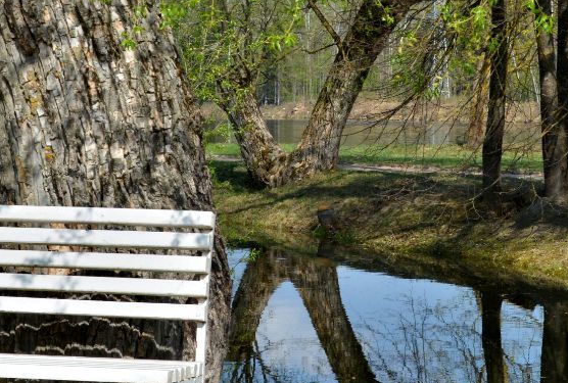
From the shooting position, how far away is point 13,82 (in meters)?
6.18

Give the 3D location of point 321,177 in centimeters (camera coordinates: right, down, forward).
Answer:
(77, -29, 2548)

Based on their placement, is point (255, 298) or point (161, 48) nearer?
point (161, 48)

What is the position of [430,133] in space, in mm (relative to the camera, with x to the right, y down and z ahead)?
(2569, -1020, 21624)

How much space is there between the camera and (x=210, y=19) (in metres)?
8.59

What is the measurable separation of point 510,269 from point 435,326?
4.42m

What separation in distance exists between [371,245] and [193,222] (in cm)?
1495

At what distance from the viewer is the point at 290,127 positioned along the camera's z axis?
187 feet

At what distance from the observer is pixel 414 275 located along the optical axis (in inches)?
691

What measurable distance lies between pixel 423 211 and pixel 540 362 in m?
9.43

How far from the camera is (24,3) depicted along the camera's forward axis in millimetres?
6099

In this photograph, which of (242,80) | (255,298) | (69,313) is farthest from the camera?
(242,80)

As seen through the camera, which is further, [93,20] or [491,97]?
[491,97]

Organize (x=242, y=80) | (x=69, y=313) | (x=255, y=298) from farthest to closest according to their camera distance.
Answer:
(x=242, y=80)
(x=255, y=298)
(x=69, y=313)

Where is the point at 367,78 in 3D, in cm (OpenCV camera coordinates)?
(140, -191, 2081)

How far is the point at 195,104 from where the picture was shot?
7.01 m

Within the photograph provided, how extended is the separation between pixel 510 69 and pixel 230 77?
355 inches

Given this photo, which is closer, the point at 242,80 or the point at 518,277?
the point at 518,277

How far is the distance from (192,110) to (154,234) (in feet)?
3.41

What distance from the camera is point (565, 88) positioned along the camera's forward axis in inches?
700

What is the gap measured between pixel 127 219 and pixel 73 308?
480 millimetres

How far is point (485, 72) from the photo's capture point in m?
14.5

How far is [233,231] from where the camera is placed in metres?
23.0
